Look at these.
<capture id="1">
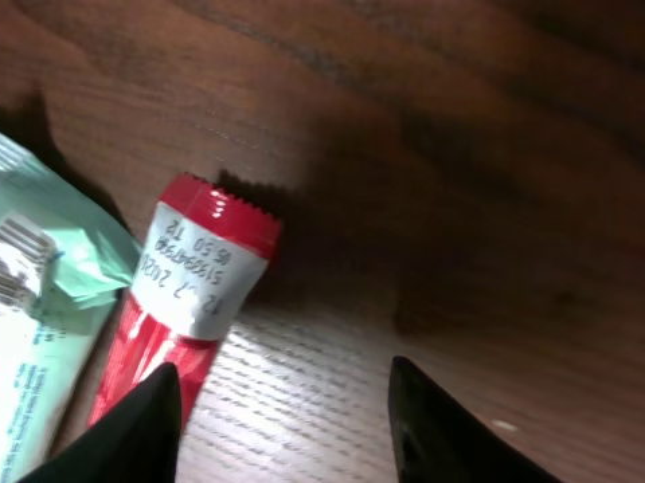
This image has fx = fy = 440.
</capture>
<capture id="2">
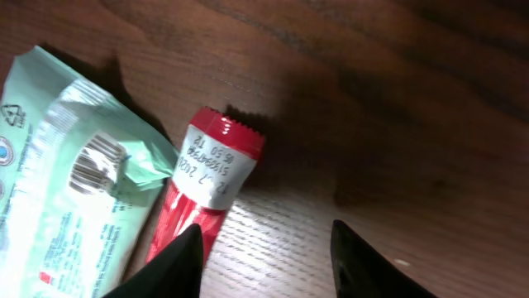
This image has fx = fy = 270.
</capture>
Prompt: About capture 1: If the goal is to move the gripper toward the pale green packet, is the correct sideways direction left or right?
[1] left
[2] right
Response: [1] left

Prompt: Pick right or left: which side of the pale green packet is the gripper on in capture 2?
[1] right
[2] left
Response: [1] right

